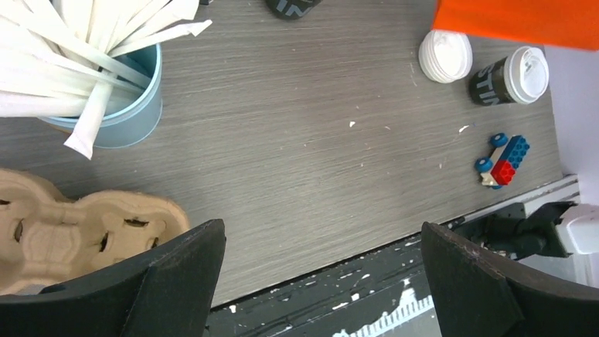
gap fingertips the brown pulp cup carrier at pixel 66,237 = 255 millimetres
